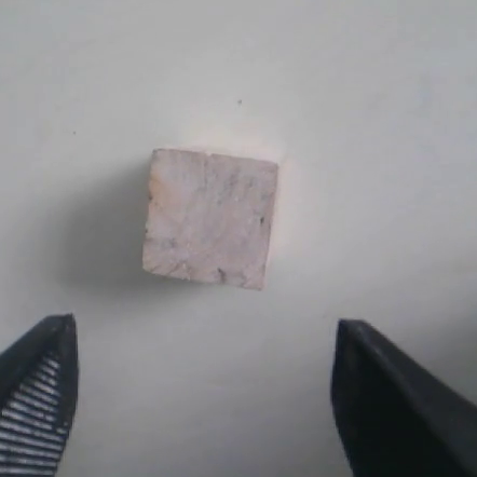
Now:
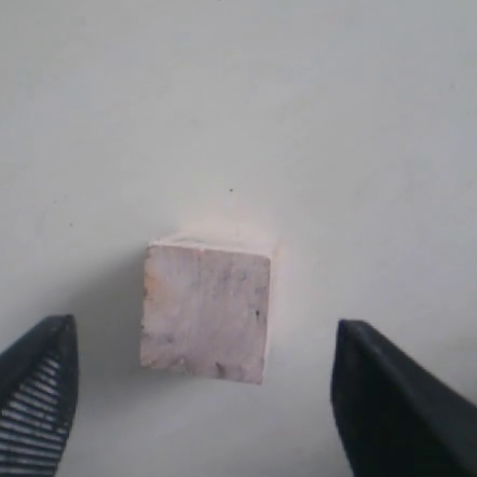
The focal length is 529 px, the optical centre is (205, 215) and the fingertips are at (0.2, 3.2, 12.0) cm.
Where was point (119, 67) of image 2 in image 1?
out of view
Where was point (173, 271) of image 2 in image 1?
[179, 175]
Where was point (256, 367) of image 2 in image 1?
[257, 274]
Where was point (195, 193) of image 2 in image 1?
[201, 105]
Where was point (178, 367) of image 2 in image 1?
[180, 272]
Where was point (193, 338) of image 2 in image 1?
[196, 243]
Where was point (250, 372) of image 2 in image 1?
[252, 279]
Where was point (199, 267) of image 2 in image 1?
[205, 172]
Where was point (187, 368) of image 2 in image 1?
[189, 273]
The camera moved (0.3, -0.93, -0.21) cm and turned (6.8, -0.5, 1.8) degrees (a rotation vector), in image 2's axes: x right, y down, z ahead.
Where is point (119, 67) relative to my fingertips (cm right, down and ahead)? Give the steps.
In image 1: out of view, so can't triangulate
Estimated depth: about 20.0 cm
Right of the camera = (x - centre x) * depth / focal length = (119 - 205) * 20.0 / 529 = -3.3 cm
Down from the camera = (y - centre y) * depth / focal length = (67 - 215) * 20.0 / 529 = -5.6 cm
From the fingertips = (right, down, depth) - fingertips = (-3.3, -5.6, 20.0) - (0.2, 3.2, 12.0) = (-3.5, -8.8, 8.0) cm
Is that point where the fingertips would close? no
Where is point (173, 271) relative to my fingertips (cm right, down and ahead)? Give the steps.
In image 1: (179, 175)
Lens distortion: small
With the camera's turn undone = (179, 175) rotated by (-6.8, 0.5, -1.8) degrees = (183, 239)
Parallax in y = 239 - 271 = -32 px
Pixels from centre = 239 - 215 = 24 px
Depth = (focal length * move down - pixels from centre * move ahead) / parallax = (529 * (-0.93) - 24 * (-0.21)) / (-32) = (-491.97 - (-5.04)) / (-32) = -486.93 / (-32) = 15.2 cm
Right of the camera = (x - centre x) * depth / focal length = (173 - 205) * 15.2 / 529 = -0.9 cm
Down from the camera = (y - centre y) * depth / focal length = (271 - 215) * 15.2 / 529 = 1.6 cm
From the fingertips = (right, down, depth) - fingertips = (-0.9, 1.6, 15.2) - (0.2, 3.2, 12.0) = (-1.1, -1.6, 3.2) cm
Is that point where the fingertips would close? no
